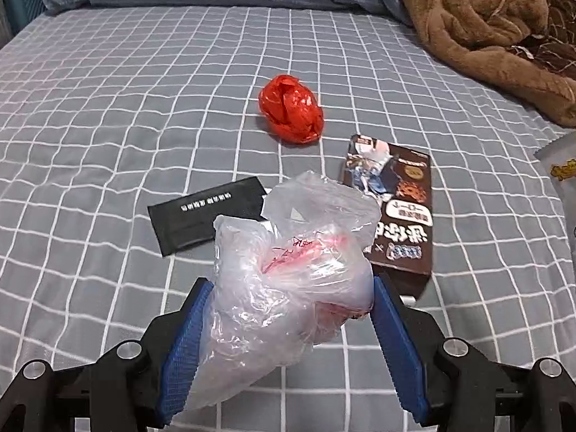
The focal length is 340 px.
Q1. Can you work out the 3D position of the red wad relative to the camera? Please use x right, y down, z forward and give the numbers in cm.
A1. (0.2, -10.8, 37.1)

